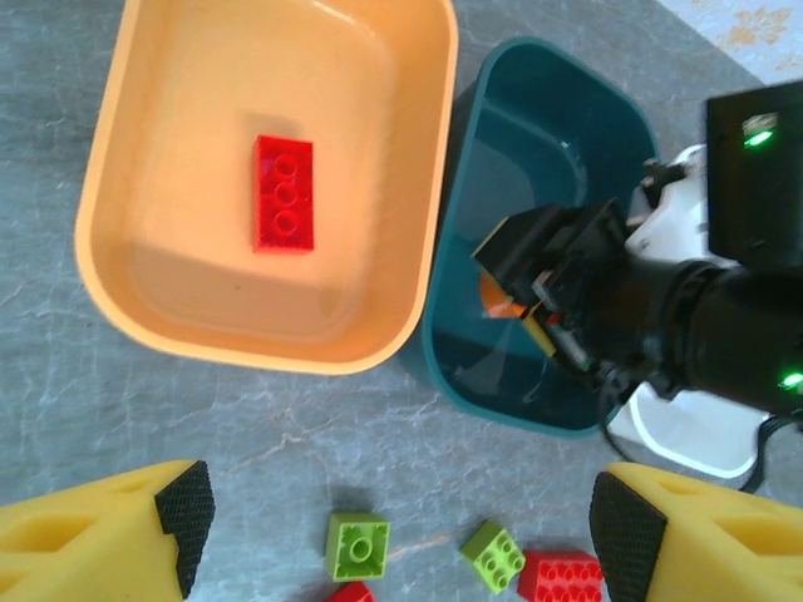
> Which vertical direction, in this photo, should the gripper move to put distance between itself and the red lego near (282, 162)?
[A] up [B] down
[B] down
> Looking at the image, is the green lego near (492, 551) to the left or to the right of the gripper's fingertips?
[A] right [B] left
[A] right
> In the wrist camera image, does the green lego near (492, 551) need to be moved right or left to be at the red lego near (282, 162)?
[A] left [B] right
[A] left
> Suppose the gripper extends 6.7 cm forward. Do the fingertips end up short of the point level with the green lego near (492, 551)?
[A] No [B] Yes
[B] Yes
